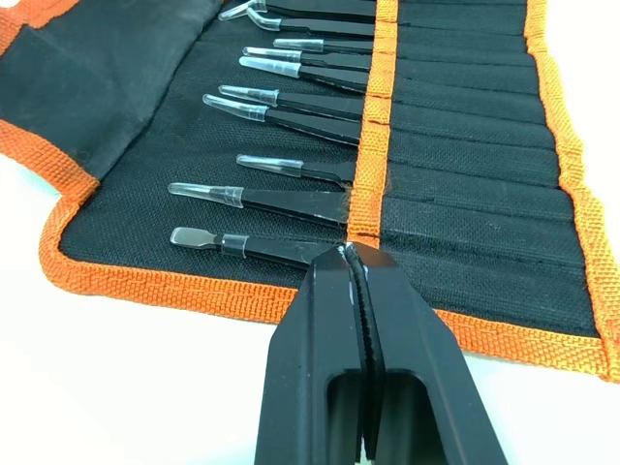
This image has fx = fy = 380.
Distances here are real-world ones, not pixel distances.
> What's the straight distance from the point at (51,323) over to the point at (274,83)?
10.5 cm
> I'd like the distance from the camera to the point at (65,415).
8.6 cm
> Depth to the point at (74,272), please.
10.3 cm
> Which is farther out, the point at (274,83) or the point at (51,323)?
the point at (274,83)
